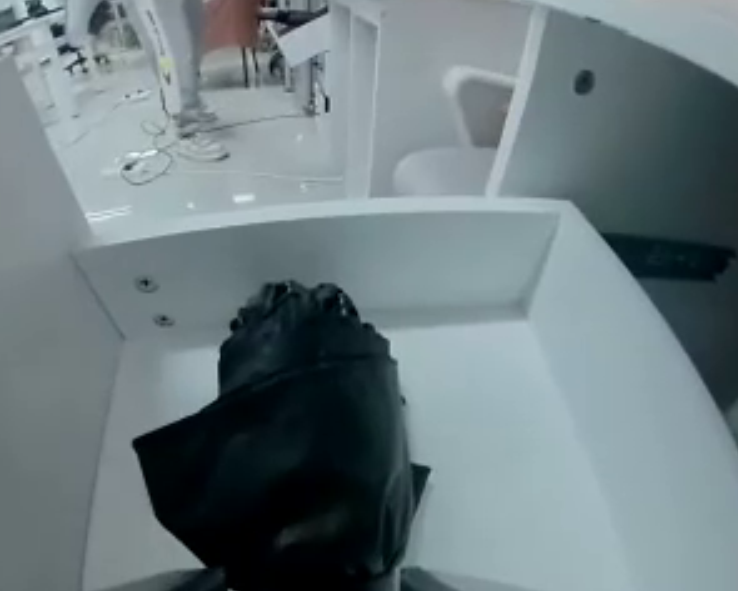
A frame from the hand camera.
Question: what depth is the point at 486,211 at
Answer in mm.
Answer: 220 millimetres

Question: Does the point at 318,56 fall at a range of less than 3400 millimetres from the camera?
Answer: Yes

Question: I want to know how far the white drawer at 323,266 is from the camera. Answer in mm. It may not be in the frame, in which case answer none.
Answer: 220 millimetres

